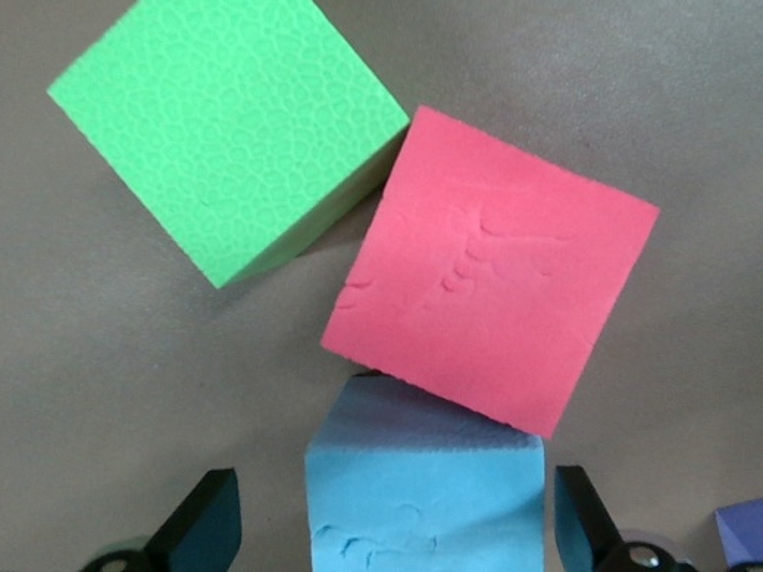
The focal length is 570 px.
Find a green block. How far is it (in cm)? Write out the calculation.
Pixel: (222, 97)
Edge pixels: (135, 192), (329, 25)
Size in pixels = sqrt((329 - 135)**2 + (192 - 25)**2) = 256 px
True size ~ 5.9 cm
Distance = focal length * true size / size in pixels = 570 * 5.9 / 256 = 13.1 cm
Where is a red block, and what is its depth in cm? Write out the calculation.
Pixel: (487, 277)
Edge pixels: (436, 395), (539, 159)
Size in pixels = sqrt((539 - 436)**2 + (395 - 159)**2) = 257 px
True size ~ 6.0 cm
Distance = focal length * true size / size in pixels = 570 * 6.0 / 257 = 13.3 cm
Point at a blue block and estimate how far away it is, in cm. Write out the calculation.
Pixel: (425, 491)
Edge pixels: (307, 499), (543, 499)
Size in pixels = 543 - 307 = 236 px
True size ~ 5.9 cm
Distance = focal length * true size / size in pixels = 570 * 5.9 / 236 = 14.2 cm
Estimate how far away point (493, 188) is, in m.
0.13
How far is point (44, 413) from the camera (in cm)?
20.4
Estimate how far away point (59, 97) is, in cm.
12.9
